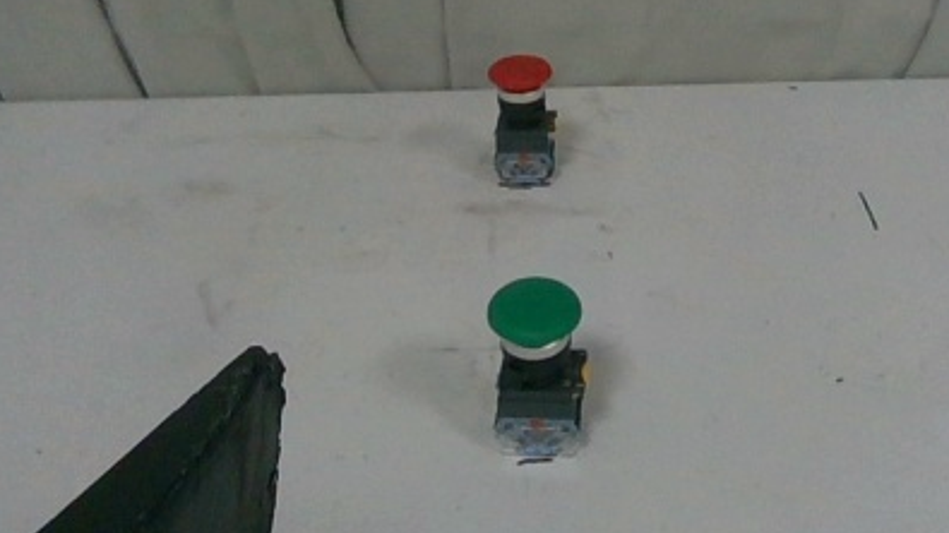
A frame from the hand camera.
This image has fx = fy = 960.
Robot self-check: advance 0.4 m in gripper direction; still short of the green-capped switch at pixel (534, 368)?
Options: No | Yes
No
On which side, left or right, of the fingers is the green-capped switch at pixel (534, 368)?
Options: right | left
left
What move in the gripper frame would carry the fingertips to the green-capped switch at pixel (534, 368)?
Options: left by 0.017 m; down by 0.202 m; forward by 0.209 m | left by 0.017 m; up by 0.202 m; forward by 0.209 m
left by 0.017 m; down by 0.202 m; forward by 0.209 m
